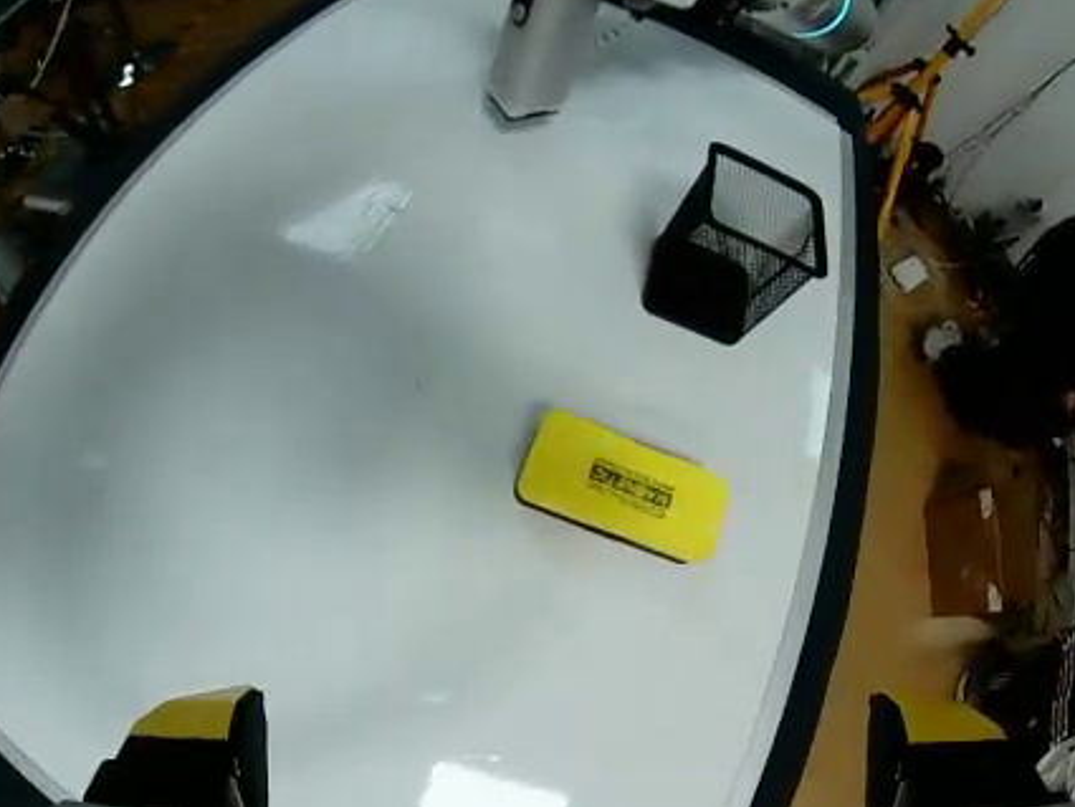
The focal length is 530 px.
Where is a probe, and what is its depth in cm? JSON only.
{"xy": [542, 16], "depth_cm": 23.3}
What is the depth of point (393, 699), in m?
0.241
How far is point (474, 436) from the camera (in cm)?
28.6
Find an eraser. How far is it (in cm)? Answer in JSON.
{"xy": [623, 486], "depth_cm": 27.1}
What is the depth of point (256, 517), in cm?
24.7
